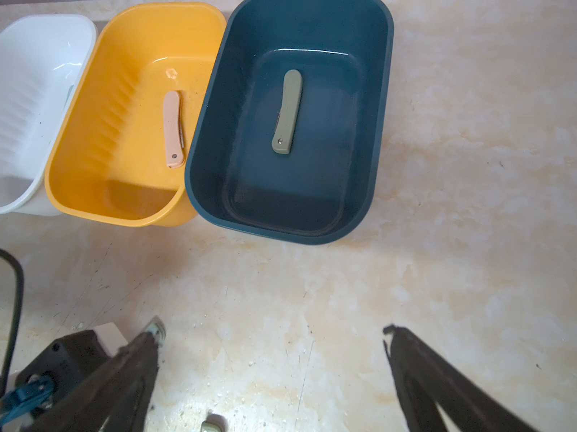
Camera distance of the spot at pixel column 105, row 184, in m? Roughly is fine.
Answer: About 0.29 m from the camera.
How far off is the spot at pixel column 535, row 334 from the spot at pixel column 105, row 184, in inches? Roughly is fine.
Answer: Best guess: 18 in.
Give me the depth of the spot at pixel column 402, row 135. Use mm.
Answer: It's roughly 279 mm from the lens.
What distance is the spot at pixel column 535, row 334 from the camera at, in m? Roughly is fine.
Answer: 0.23 m from the camera.
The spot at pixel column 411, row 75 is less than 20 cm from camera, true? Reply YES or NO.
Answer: NO
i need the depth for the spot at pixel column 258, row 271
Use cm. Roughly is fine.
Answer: About 26 cm.
